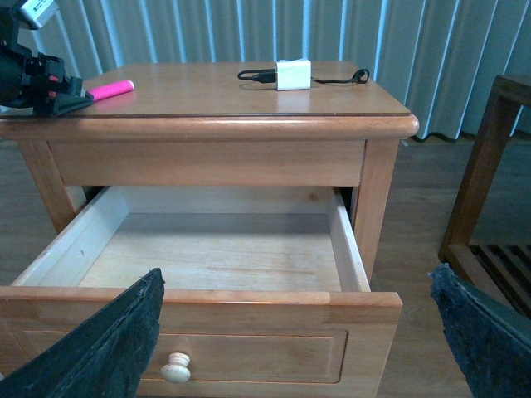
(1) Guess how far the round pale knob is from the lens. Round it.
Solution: 0.28 m
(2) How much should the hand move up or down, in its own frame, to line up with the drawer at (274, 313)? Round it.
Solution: Down: 0.14 m
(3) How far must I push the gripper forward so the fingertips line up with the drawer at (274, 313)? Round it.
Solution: 0.11 m
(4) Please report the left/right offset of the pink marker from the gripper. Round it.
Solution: Left: 0.22 m
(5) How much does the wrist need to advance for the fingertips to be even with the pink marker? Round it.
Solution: 0.36 m
